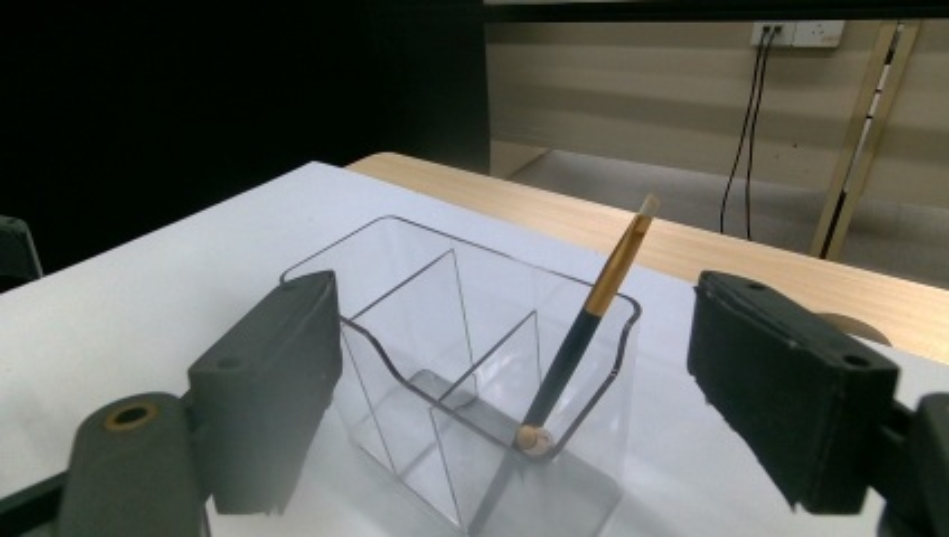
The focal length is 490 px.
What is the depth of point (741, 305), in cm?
8.4
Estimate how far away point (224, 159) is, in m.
0.938
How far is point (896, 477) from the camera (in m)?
0.064
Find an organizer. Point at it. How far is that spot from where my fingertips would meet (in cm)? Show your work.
Where the fingertips would meet: at (512, 295), depth ≈ 11.2 cm
Organizer: at (455, 318), depth ≈ 22.2 cm
Forward = object depth − fingertip depth = 22.2 − 11.2 = 11.0 cm
Right of the fingertips ≈ -1.7 cm
Down from the fingertips ≈ 1.7 cm
Straight-line distance = √(forward² + right² + down²) = √(11.0² + (-1.7)² + 1.7²) = 11.3 cm
